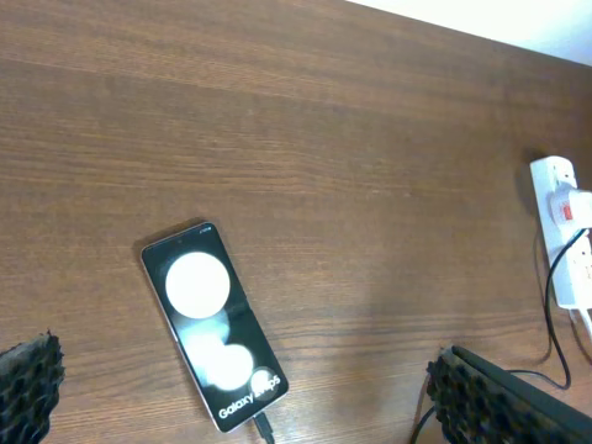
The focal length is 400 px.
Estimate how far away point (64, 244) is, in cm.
31.8
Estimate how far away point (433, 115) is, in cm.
51.2
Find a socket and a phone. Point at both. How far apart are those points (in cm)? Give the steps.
Socket: pixel (576, 281), depth ≈ 51.4 cm
Phone: pixel (217, 332), depth ≈ 34.1 cm
Gap across the image ≈ 44.9 cm
Depth gap = 51.4 - 34.1 = 17.3 cm
Total distance = sqrt(gap across the image^2 + depth gap^2) = sqrt(44.9^2 + 17.3^2) = 48.1 cm
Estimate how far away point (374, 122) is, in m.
0.47
